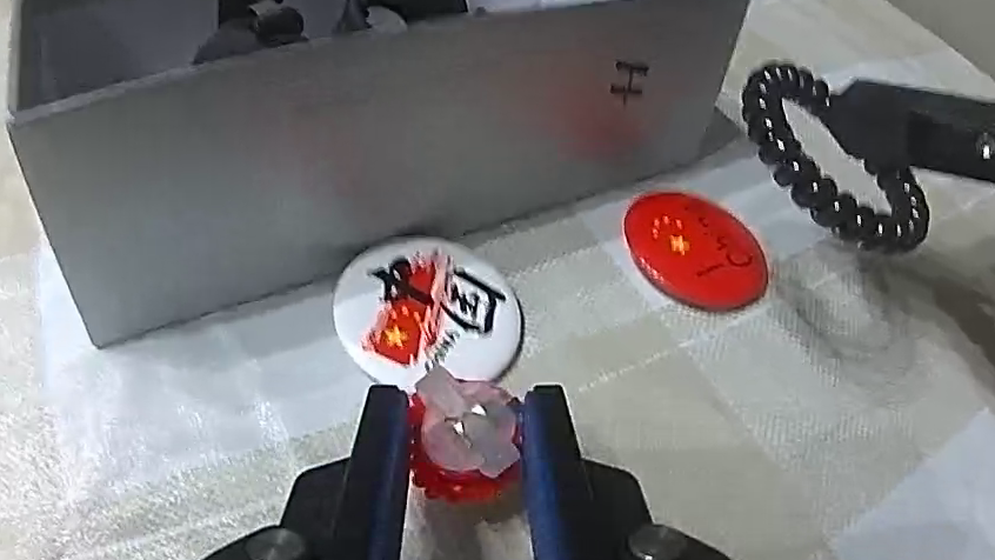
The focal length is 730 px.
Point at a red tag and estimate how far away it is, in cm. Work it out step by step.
Pixel: (695, 252)
Opposite edges: (631, 206), (759, 296)
Span in pixels = √((759 - 631)² + (296 - 206)²) = 156 px
True span ≈ 4.3 cm
Depth = focal length · true span / span in pixels = 730 · 4.3 / 156 = 20.1 cm
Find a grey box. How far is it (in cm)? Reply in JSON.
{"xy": [185, 188], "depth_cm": 13.5}
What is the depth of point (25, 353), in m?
0.146
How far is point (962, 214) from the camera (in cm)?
22.3
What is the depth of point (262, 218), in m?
0.150
